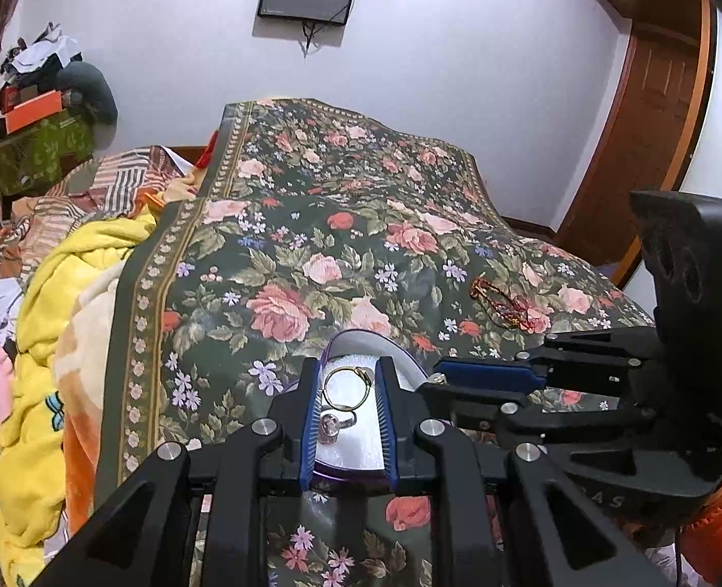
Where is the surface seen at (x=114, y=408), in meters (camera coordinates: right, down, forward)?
(-0.184, 0.088, 0.170)

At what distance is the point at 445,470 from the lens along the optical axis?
0.063m

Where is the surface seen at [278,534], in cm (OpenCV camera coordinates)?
(-4.2, 12.8, 12.6)

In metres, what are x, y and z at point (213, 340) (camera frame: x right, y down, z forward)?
(-0.104, 0.033, 0.203)

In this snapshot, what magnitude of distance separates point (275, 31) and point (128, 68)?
2.433ft

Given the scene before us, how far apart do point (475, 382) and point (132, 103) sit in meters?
1.755

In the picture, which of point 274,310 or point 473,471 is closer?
point 473,471

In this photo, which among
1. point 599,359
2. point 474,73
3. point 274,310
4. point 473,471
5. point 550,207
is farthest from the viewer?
point 550,207

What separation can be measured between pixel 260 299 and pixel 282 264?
0.056m

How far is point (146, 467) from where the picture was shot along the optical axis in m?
0.055

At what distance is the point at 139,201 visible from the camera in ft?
2.200

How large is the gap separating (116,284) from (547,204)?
99.46 inches

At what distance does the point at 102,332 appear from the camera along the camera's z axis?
20.0cm

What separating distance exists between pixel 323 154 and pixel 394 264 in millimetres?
485

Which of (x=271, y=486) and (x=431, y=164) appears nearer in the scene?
(x=271, y=486)

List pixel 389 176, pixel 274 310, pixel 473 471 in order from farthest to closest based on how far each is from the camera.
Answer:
pixel 389 176 → pixel 274 310 → pixel 473 471

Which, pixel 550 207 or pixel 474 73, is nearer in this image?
pixel 474 73

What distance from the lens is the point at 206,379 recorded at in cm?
18.2

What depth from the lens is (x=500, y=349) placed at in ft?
0.890

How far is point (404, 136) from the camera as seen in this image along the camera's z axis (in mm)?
833

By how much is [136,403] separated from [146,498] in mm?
172

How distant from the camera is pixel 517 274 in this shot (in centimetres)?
34.9

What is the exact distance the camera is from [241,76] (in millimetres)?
1128
